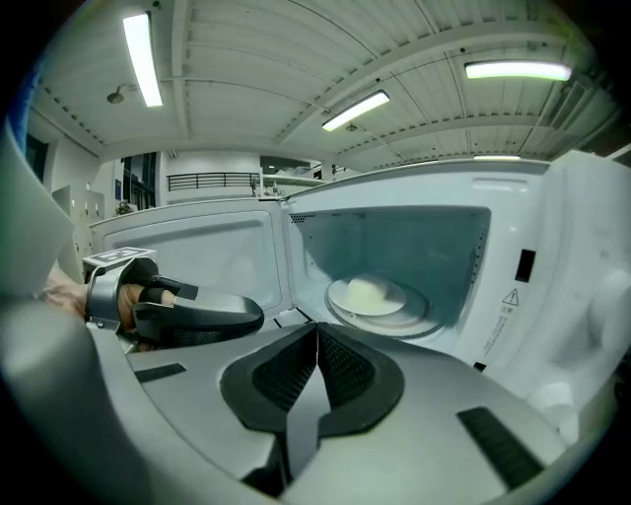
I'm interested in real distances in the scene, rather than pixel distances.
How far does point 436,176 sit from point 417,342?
0.200m

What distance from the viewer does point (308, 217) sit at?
11.73 inches

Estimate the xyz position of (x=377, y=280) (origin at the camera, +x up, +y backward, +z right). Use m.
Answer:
(-0.059, -0.274, 0.116)

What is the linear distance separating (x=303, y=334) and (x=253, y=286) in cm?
21.3

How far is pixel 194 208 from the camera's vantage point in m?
0.180

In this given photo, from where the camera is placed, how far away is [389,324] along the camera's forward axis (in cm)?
19.8

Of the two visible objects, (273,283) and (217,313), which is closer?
(217,313)

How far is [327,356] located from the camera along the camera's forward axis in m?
0.087

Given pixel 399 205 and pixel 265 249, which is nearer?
pixel 399 205

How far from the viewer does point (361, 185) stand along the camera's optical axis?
143 millimetres

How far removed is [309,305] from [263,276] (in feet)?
0.342

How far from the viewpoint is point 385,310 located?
0.718 feet

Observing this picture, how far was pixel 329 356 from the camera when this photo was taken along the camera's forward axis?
0.085 m

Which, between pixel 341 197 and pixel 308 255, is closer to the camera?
pixel 341 197

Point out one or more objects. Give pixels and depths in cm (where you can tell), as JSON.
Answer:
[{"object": "door", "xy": [197, 247], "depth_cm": 19.6}, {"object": "dish", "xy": [370, 293], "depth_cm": 24.8}, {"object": "round glass tray", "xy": [424, 314]}]

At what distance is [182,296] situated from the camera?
0.279 ft

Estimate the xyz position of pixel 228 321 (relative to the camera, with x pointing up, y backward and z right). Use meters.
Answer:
(-0.054, -0.097, -0.067)

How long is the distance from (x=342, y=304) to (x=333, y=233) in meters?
0.175
